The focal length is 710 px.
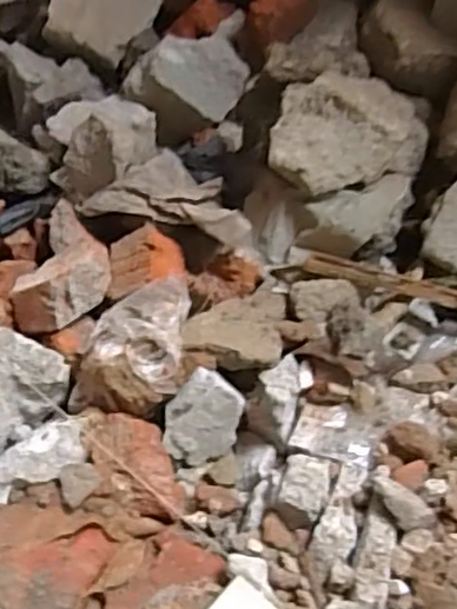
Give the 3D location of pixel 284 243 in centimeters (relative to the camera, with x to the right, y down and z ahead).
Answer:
(4.5, -4.8, 58.6)

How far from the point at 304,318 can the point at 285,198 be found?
0.098 m

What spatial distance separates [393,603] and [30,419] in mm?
296

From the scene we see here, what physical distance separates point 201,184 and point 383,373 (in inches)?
8.92

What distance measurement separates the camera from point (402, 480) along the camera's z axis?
453 millimetres

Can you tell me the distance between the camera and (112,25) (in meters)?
0.678

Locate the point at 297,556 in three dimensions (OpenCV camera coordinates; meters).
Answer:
(0.045, 0.166, 0.450)

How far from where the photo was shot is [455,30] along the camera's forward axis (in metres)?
0.642

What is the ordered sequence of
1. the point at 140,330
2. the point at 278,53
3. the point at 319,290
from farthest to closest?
the point at 278,53, the point at 319,290, the point at 140,330

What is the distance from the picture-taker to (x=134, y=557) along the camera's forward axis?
0.448 m

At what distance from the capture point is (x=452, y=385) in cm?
52.1

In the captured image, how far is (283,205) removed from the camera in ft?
1.898

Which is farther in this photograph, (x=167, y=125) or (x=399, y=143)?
(x=167, y=125)

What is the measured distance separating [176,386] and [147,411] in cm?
3.6

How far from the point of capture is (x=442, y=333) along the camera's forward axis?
1.806ft

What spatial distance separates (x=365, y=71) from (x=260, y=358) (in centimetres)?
26.9

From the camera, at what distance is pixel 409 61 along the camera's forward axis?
0.617 meters

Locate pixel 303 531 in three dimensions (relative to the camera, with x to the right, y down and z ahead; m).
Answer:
(0.050, 0.153, 0.463)

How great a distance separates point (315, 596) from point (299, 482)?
0.074 meters

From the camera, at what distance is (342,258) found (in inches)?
22.48

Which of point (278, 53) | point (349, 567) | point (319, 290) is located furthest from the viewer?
point (278, 53)

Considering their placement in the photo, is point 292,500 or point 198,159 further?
point 198,159

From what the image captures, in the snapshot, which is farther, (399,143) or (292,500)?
(399,143)
